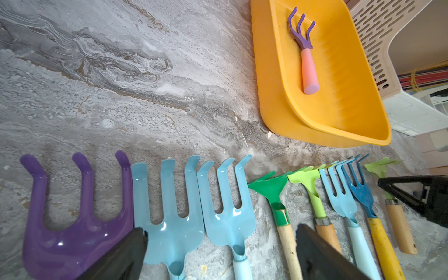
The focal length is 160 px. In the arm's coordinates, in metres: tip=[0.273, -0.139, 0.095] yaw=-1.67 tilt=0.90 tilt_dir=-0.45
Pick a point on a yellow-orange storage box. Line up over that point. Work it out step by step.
Yellow-orange storage box: pixel (339, 135)
Going straight down, the gripper lands at: (190, 221)
Gap right in the image ≈ 0.179 m
Gap up in the image ≈ 0.096 m
Image right, in the arm's axes = (cos(yaw), sin(yaw)) = (cos(-1.67), sin(-1.67)) = (-0.099, -0.995)
Image up, in the arm's axes = (-sin(yaw), cos(yaw)) = (0.995, -0.099)
Move = gap right × image right + gap up × image up = 0.179 × (-0.099, -0.995) + 0.096 × (0.995, -0.099) = (0.078, -0.188) m
Goal = tip + move = (0.273, -0.139) + (0.078, -0.188) = (0.351, -0.327) m
Length of the move = √(0.078² + (-0.188)²) = 0.204 m
Lined up already (within 0.02 m)? 0.204 ≥ 0.02, so no
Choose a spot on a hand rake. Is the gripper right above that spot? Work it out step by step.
Hand rake: pixel (306, 62)
Going straight down, the gripper lands at: (190, 221)
Gap right in the image ≈ 0.207 m
Gap up in the image ≈ 0.260 m
Image right, in the arm's axes = (cos(yaw), sin(yaw)) = (cos(-1.67), sin(-1.67)) = (-0.099, -0.995)
Image up, in the arm's axes = (-sin(yaw), cos(yaw)) = (0.995, -0.099)
Move = gap right × image right + gap up × image up = 0.207 × (-0.099, -0.995) + 0.260 × (0.995, -0.099) = (0.238, -0.232) m
Goal = tip + move = (0.273, -0.139) + (0.238, -0.232) = (0.511, -0.371) m
Length of the move = √(0.238² + (-0.232)²) = 0.332 m
Lined up (within 0.02 m)? 0.332 ≥ 0.02, so no
